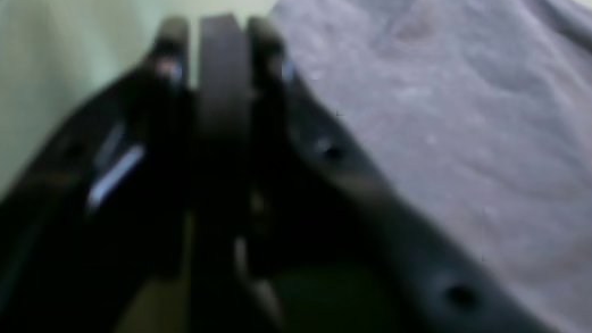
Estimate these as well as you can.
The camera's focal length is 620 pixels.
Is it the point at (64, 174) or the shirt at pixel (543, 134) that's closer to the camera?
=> The point at (64, 174)
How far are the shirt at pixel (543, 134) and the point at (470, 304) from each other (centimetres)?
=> 35.2 cm
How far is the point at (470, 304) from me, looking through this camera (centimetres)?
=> 6.6 cm
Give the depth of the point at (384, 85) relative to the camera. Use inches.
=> 14.5 in
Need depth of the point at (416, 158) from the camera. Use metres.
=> 0.352 m
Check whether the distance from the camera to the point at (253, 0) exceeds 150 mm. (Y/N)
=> Y
